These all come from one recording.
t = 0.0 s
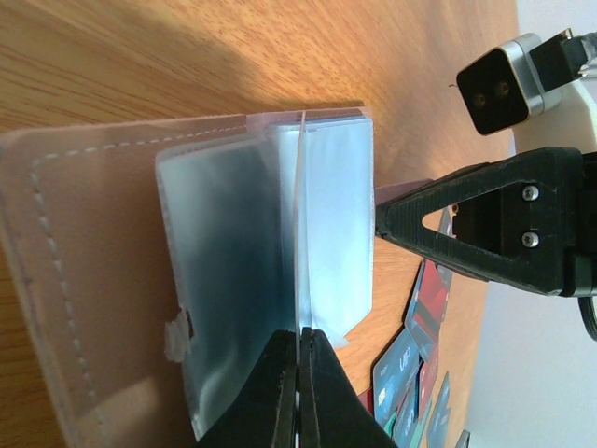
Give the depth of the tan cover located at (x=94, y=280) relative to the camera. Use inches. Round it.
3 inches

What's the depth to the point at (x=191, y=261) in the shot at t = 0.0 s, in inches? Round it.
3 inches

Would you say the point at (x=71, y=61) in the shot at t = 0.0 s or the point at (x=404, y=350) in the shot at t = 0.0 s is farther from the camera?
The point at (x=404, y=350) in the shot at t = 0.0 s

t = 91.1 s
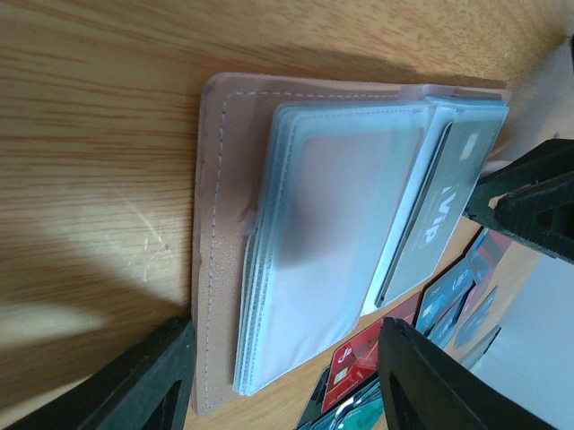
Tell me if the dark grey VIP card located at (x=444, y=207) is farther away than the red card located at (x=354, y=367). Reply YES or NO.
NO

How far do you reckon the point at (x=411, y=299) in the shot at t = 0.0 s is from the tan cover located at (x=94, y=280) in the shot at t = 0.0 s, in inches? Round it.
9 inches

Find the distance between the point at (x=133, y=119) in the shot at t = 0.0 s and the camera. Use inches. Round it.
3 inches

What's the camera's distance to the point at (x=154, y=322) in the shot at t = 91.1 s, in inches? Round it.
4 inches

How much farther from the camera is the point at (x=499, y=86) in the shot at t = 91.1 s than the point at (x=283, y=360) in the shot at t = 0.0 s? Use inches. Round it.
3 inches

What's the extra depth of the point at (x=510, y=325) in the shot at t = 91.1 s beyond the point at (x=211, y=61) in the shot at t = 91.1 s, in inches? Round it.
27 inches

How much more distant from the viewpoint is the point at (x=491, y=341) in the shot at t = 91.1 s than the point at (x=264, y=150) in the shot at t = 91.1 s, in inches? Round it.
27 inches

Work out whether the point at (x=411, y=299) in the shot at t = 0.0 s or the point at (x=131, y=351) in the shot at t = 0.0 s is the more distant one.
The point at (x=411, y=299) in the shot at t = 0.0 s

